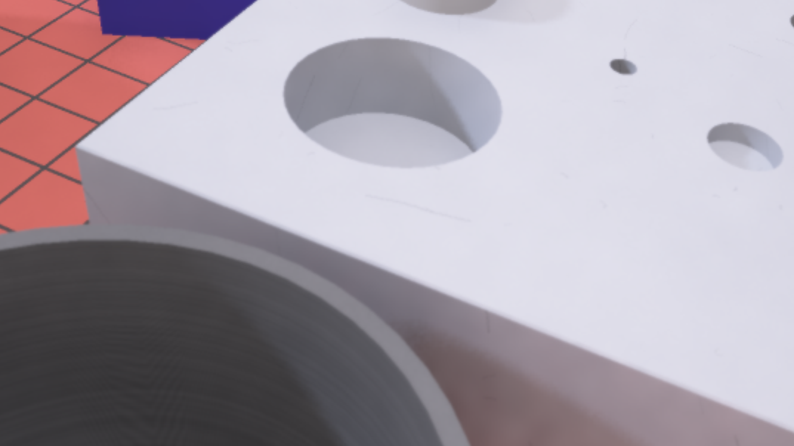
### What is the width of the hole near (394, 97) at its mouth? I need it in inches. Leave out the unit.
1.9

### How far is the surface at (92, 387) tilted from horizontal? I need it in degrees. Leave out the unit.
86

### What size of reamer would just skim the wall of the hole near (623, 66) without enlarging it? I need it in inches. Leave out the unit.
0.3

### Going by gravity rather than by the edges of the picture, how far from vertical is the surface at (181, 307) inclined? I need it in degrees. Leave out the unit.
1

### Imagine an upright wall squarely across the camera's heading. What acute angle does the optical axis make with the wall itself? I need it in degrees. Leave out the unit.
47

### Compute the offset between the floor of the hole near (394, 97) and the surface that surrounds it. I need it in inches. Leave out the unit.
0.9

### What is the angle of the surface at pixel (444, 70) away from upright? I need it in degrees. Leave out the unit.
0

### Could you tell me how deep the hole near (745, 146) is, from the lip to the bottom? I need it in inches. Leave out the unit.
0.2

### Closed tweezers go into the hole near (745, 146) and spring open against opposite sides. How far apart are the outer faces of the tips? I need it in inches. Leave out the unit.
0.7

